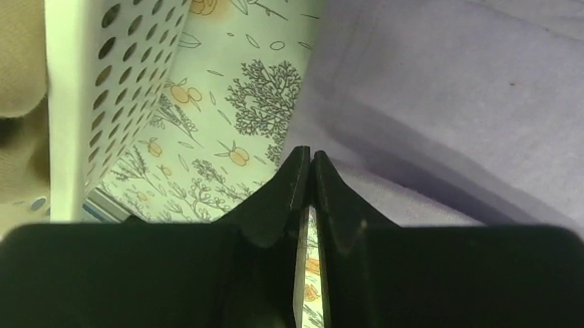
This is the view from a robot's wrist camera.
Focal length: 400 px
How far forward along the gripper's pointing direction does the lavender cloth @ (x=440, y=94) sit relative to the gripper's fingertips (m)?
0.019 meters.

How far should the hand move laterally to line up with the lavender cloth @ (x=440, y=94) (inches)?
1.9 inches right.

